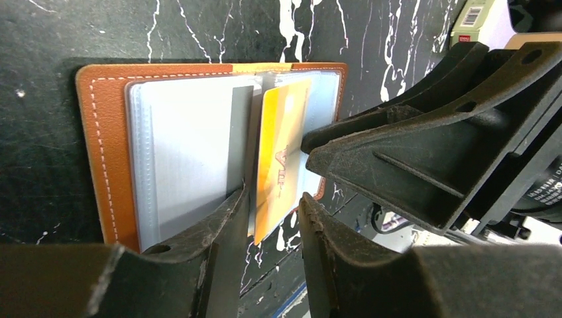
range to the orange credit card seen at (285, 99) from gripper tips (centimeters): 5
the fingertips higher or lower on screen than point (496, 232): higher
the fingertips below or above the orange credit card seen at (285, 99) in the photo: below
